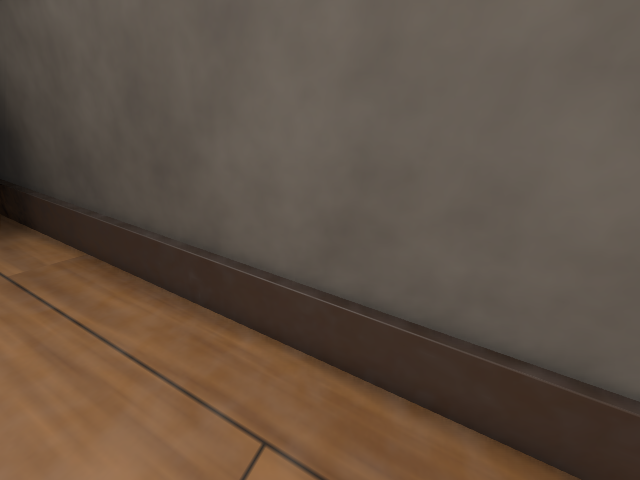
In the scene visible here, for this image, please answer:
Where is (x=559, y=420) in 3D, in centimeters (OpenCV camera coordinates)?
(23.6, 17.8, 24.3)

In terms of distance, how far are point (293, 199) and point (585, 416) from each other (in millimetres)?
368

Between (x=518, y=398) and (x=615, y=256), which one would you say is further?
(x=518, y=398)

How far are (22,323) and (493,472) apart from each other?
0.625 metres

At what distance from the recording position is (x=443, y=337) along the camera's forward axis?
0.280 meters

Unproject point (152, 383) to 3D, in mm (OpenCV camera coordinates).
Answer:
(-201, 172, 295)

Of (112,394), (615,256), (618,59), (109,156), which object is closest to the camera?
(618,59)

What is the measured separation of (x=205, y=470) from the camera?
22.6cm

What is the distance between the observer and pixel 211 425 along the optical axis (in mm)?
261

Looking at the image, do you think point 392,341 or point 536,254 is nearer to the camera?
point 536,254

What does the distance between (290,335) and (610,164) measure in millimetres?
376

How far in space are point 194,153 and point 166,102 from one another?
0.264 ft

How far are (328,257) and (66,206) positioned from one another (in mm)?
607

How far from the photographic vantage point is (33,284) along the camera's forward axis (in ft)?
1.435

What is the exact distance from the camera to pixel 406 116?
0.238m

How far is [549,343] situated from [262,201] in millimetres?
356

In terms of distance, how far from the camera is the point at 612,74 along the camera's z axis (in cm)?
17.8

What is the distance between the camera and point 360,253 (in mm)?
300

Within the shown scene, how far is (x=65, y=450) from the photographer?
0.228 meters

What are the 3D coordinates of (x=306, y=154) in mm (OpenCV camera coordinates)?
(-16, -101, 291)

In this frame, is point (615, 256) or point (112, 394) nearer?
point (615, 256)

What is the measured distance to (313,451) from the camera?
0.249 metres

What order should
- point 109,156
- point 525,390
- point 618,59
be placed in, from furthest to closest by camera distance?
point 109,156 → point 525,390 → point 618,59
